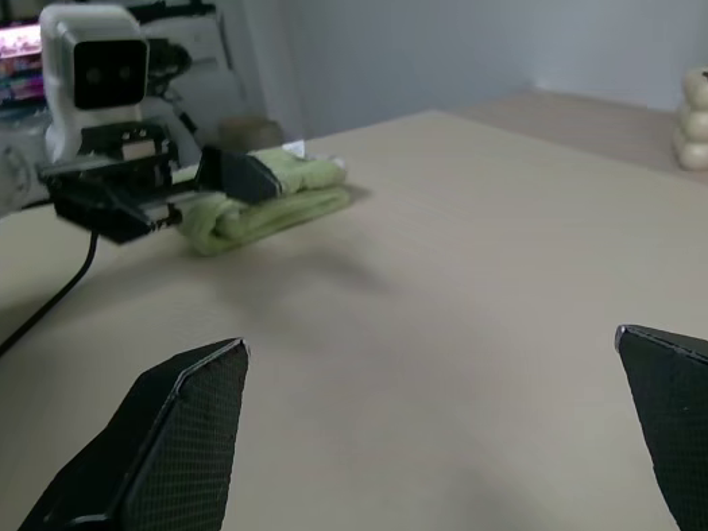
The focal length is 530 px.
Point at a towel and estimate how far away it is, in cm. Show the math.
Location: (219, 224)
Endpoints: (181, 223), (341, 163)
Size in pixels = √((341 − 181)² + (223 − 163)²) = 171 px
Real size ≈ 15.5 cm
Distance from the camera = focal length × real size ÷ size in pixels = 530 × 15.5 ÷ 171 = 48.0 cm
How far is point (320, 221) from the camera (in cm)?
49.5
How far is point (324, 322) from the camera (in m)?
0.342
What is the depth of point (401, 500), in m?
0.223
